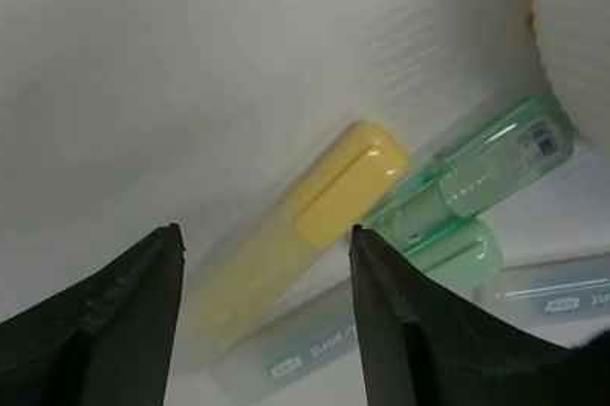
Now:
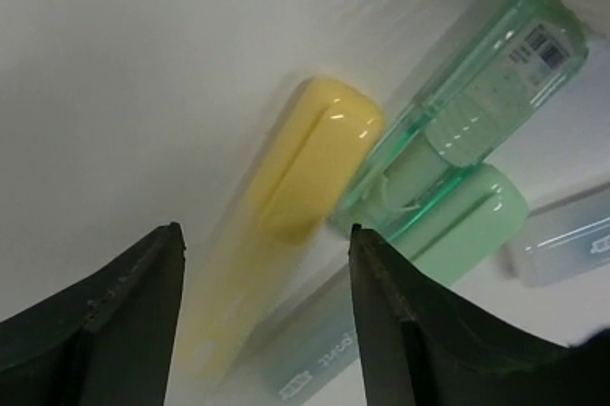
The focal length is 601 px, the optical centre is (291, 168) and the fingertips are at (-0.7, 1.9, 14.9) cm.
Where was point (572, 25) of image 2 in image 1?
[565, 127]
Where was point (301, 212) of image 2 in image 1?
[330, 222]
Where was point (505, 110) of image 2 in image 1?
[503, 180]
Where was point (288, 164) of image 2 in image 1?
[329, 183]
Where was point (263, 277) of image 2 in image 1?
[284, 269]
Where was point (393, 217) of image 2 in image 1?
[399, 243]
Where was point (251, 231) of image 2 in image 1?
[287, 229]
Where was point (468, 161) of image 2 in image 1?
[467, 213]
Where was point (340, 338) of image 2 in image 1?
[332, 334]
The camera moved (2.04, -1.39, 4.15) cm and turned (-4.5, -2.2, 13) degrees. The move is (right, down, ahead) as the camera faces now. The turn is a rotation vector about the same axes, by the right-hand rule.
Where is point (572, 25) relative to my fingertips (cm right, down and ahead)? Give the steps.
Match in image 1: (565, 127)
Lens distortion: small
Without the rotation = (565, 127) rotated by (4.5, 2.2, -13) degrees = (575, 13)
Shift in y = 13 - 25 = -12 px
Pixels from centre = 13 - 168 = -155 px
Depth = (focal length * move down - pixels from centre * move ahead) / shift = (601 * (-1.39) - (-155) * 4.15) / (-12) = (-835.39 - (-643.25)) / (-12) = -192.14 / (-12) = 16.0 cm
Right of the camera ~ 7.6 cm
Down from the camera ~ -3.9 cm
Offset = (right, down, depth) - fingertips = (7.6, -3.9, 16.0) - (-0.7, 1.9, 14.9) = (8.3, -5.8, 1.1) cm
Would the fingertips close on that exact spot? no
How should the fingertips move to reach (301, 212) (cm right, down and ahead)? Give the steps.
Match in image 1: (330, 222)
Lens distortion: small
Without the rotation = (330, 222) rotated by (4.5, 2.2, -13) degrees = (359, 162)
Shift in x = 359 - 301 = 58 px
Pixels from centre = 359 - 291 = 68 px
Depth = (focal length * move right - pixels from centre * move ahead) / shift = (601 * 2.04 - 68 * 4.15) / 58 = (1226.04 - 282.2) / 58 = 943.84 / 58 = 16.3 cm
Right of the camera = (x - centre x) * depth / focal length = (301 - 291) * 16.3 / 601 = 0.3 cm
Down from the camera = (y - centre y) * depth / focal length = (212 - 168) * 16.3 / 601 = 1.2 cm
Offset = (right, down, depth) - fingertips = (0.3, 1.2, 16.3) - (-0.7, 1.9, 14.9) = (1.0, -0.7, 1.4) cm
Would the fingertips close on that exact spot? maybe
